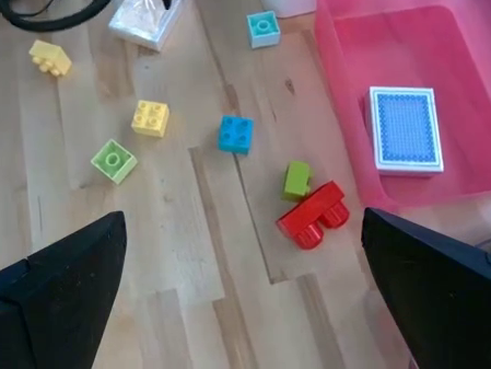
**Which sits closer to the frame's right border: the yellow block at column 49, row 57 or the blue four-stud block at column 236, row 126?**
the blue four-stud block

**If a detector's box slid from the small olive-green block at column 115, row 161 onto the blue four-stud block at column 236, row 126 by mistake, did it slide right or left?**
right

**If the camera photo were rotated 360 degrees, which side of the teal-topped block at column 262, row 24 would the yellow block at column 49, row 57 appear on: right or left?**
left

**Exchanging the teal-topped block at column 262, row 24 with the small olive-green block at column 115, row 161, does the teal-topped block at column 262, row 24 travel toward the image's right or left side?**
left

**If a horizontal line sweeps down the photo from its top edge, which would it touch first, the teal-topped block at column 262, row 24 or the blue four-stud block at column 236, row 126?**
the teal-topped block

